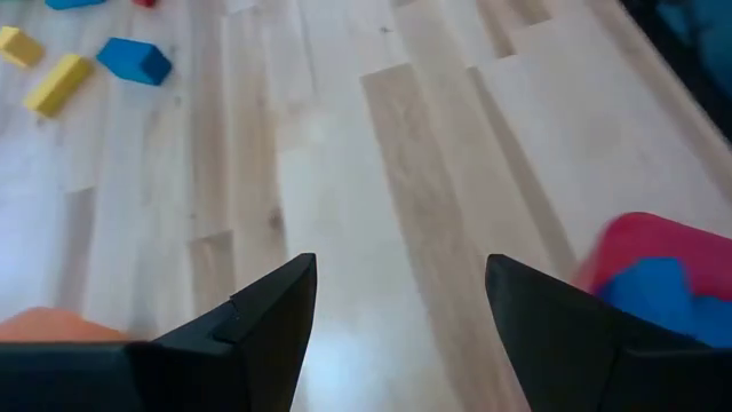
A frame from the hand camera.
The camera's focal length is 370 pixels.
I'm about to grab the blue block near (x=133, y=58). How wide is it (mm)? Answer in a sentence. Side to side, the width of the blue block near (x=133, y=58) is about 41 millimetres.
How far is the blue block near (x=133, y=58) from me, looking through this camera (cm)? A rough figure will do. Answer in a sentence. Relative to the camera, the blue block near (x=133, y=58) sits at a depth of 36 centimetres.
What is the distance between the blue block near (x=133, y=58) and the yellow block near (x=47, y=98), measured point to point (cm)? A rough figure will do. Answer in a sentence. The estimated distance from the yellow block near (x=47, y=98) to the blue block near (x=133, y=58) is 12 centimetres.
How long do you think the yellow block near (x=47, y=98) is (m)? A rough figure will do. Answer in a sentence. The longest visible dimension of the yellow block near (x=47, y=98) is 0.07 metres.
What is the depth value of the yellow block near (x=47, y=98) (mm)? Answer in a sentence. The estimated depth of the yellow block near (x=47, y=98) from the camera is 391 millimetres.
